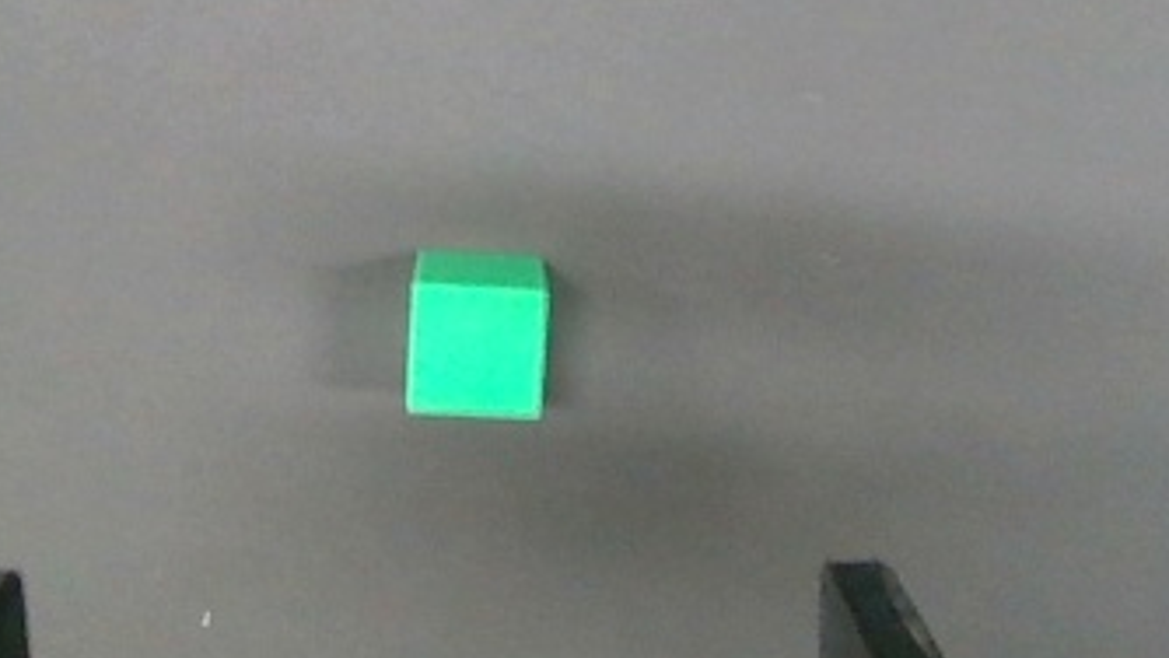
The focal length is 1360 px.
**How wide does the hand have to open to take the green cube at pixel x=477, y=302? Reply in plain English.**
The green cube at pixel x=477, y=302: about 0.034 m.

